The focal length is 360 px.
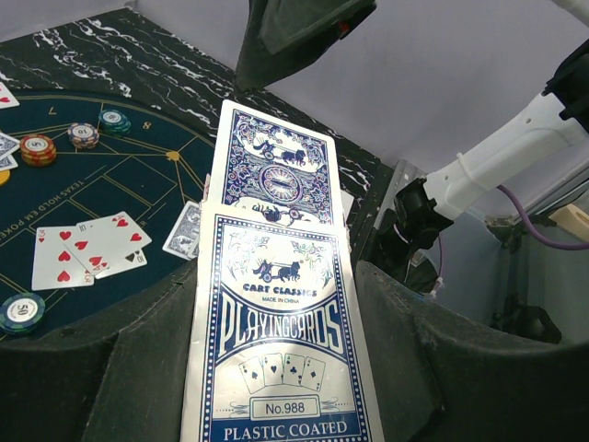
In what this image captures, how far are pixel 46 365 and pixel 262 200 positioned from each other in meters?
0.110

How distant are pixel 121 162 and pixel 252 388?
20.85 inches

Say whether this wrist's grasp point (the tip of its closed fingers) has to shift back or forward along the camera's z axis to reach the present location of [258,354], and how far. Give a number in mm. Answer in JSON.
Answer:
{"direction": "back", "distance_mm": 31}

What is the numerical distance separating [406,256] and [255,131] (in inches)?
19.81

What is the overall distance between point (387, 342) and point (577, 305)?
2.183 ft

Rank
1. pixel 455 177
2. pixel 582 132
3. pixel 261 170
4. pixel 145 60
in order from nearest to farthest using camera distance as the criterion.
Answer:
pixel 261 170, pixel 582 132, pixel 455 177, pixel 145 60

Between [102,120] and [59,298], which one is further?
[102,120]

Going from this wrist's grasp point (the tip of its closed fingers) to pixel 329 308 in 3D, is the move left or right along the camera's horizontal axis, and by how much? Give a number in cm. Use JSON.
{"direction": "right", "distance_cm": 1.8}

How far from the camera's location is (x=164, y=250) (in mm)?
494

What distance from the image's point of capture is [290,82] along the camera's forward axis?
826 millimetres

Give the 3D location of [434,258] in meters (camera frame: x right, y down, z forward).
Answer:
(0.284, 0.066, 0.694)

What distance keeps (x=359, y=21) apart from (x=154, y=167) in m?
0.415

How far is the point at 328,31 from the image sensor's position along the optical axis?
267 millimetres

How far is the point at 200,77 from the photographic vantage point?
774 mm

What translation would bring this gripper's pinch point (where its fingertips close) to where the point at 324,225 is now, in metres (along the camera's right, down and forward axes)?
(0.018, -0.018, 0.011)

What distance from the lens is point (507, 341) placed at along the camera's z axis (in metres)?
0.070

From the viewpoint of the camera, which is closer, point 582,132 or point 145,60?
point 582,132

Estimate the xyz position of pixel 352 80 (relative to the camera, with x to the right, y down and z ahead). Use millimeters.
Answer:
(140, -307, 770)

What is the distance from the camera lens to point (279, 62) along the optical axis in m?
0.283

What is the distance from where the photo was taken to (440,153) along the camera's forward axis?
0.806m

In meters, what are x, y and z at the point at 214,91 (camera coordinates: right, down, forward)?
(-0.154, -0.280, 0.761)

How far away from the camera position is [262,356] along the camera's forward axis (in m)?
0.118

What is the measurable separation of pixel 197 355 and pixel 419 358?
66mm

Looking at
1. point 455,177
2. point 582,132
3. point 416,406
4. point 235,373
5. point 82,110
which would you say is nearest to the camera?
point 416,406

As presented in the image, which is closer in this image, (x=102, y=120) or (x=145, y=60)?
(x=102, y=120)

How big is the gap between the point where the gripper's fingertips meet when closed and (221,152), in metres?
0.057

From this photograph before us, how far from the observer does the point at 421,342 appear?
0.079 m
